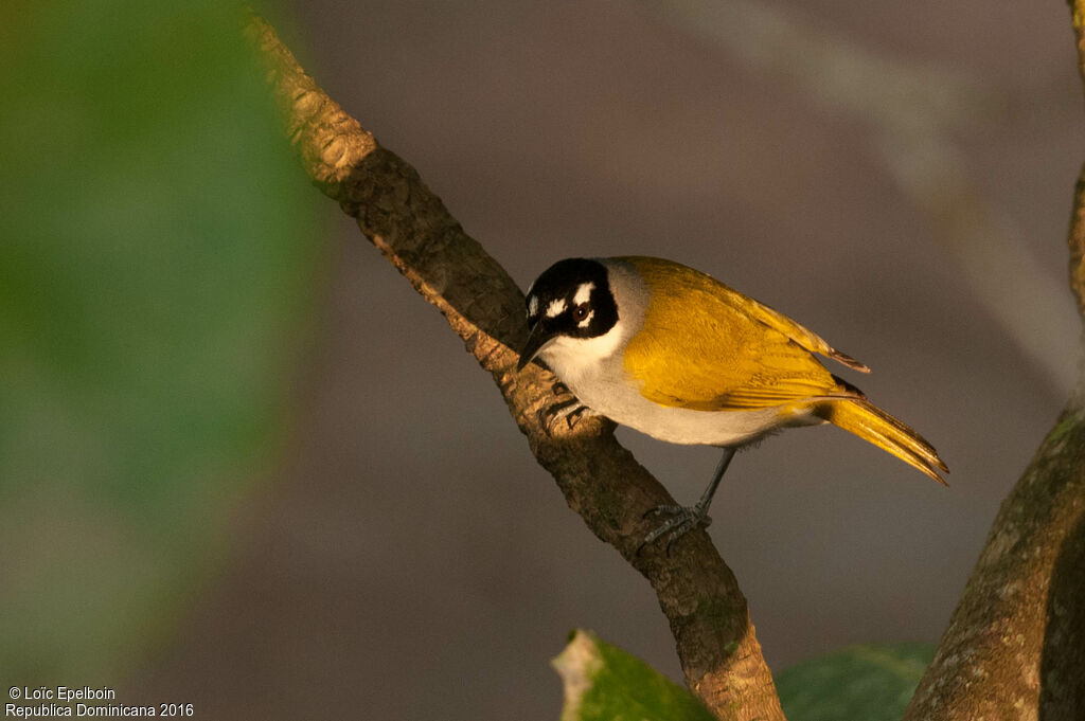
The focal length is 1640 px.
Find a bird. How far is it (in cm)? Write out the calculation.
Position in the image: (692, 366)
Endpoints: (527, 305), (946, 467)
Apparent size = √((946 − 527)² + (467 − 305)²) = 449 px
Physical size ≈ 16.0 cm
Distance from the camera = focal length × physical size ÷ apparent size = 1640 × 16.0 ÷ 449 = 58.4 cm
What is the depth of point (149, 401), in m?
0.260
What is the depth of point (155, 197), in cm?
26.1
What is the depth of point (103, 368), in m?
0.257
